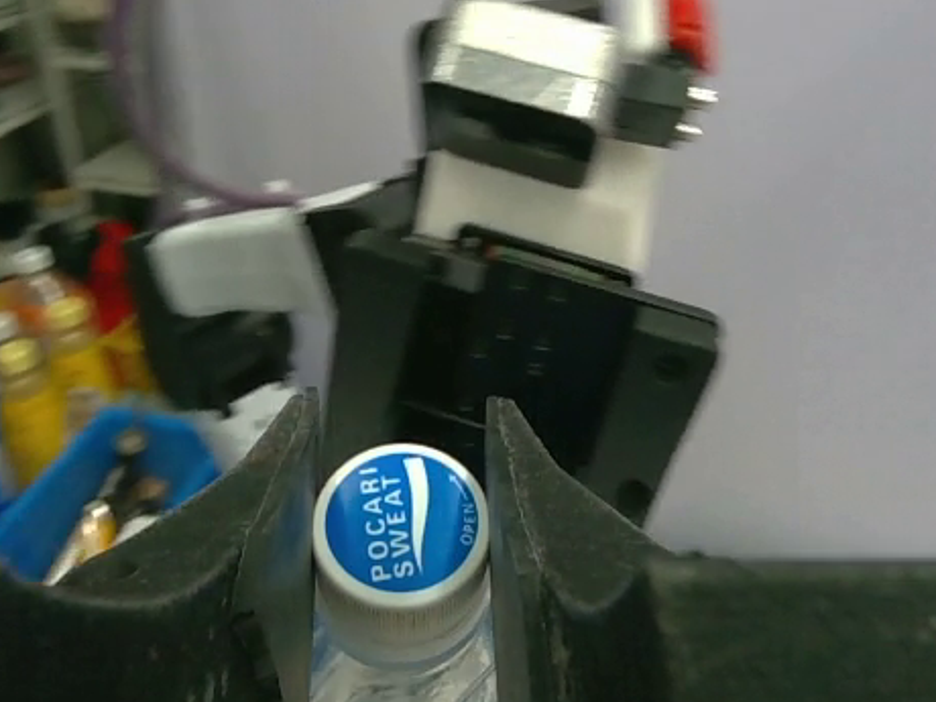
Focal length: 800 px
1. If the photo were a map with north at the top, would the pocari bottle near (403, 670) be south of the cap near (403, 509)?
[A] no [B] yes
B
2. Sweeping a ruler's edge bottom-to-top across the picture, which object does it meet first, the pocari bottle near (403, 670) or the cap near (403, 509)?
[A] the cap [B] the pocari bottle
B
